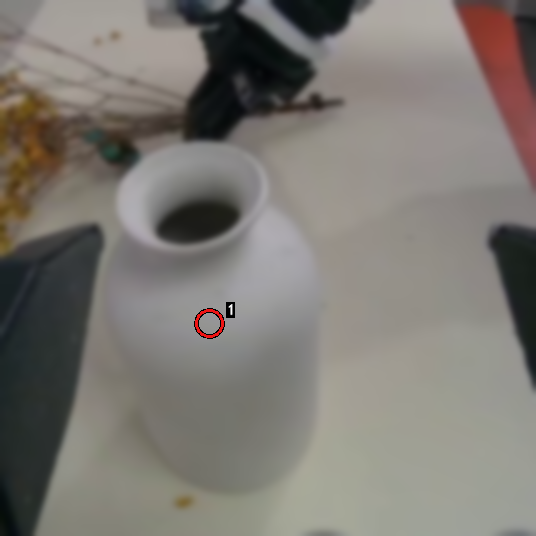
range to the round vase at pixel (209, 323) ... 18 centimetres
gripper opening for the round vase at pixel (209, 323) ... 7 centimetres
